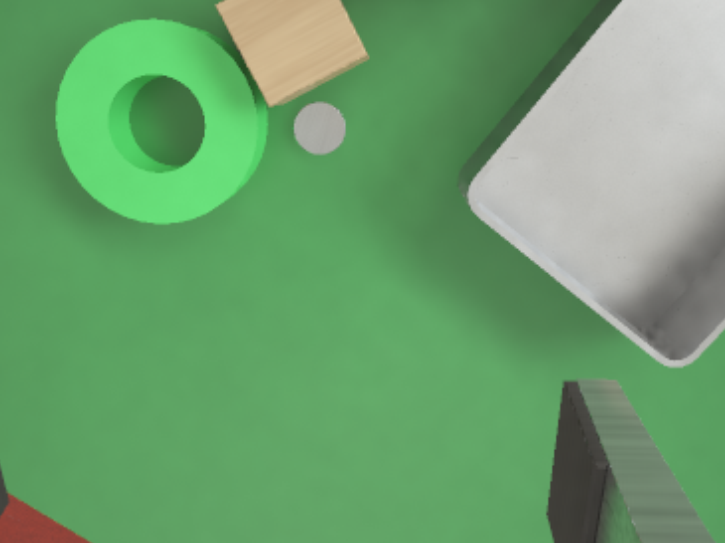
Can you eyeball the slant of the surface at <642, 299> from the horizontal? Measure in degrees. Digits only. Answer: 0
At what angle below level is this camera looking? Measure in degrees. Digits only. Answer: 75
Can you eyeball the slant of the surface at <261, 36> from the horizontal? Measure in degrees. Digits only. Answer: 0
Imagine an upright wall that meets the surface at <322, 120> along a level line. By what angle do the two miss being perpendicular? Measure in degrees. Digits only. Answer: 0
